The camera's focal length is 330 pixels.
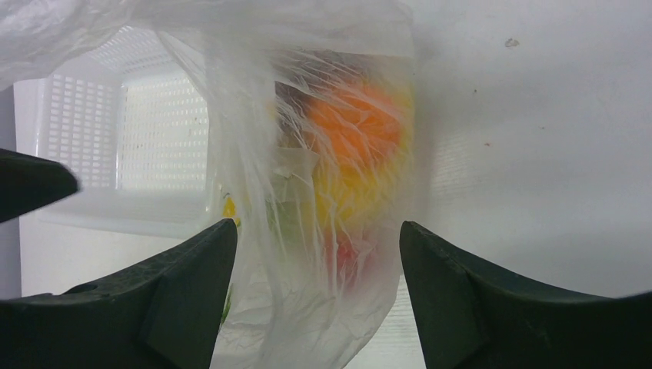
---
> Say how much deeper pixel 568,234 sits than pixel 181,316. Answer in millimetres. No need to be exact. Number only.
194
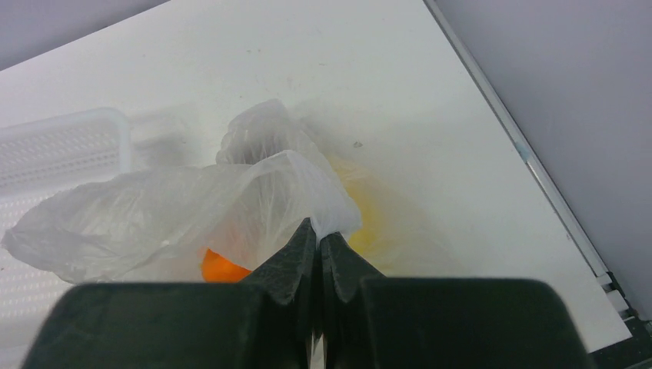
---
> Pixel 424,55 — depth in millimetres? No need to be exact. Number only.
475
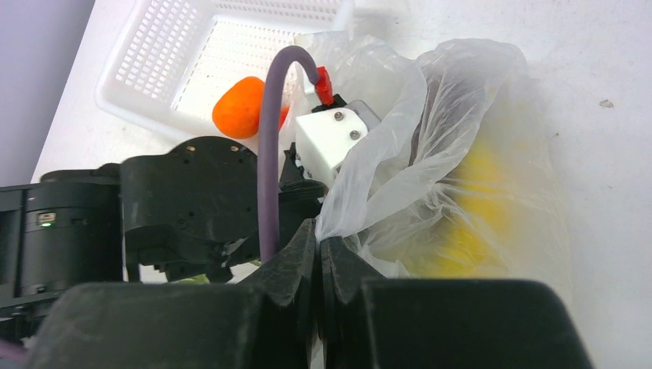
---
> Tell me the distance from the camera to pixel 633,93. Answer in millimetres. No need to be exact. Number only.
326
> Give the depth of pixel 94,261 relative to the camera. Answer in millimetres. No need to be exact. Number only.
181
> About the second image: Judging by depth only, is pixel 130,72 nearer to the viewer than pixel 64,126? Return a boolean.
false
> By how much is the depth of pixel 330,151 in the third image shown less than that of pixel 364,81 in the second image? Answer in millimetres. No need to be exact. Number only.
270
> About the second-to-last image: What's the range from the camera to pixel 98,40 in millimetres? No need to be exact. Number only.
569
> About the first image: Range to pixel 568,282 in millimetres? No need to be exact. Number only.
281
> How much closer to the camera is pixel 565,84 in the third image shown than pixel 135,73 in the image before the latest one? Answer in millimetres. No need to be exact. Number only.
188
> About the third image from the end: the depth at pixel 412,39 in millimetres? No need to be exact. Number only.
352
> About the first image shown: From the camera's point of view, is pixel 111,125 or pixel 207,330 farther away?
pixel 111,125
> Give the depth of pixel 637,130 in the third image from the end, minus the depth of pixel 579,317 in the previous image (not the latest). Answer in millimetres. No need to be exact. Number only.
-90
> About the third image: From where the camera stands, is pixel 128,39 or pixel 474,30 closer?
pixel 474,30
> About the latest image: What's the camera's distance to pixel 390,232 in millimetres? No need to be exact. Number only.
349
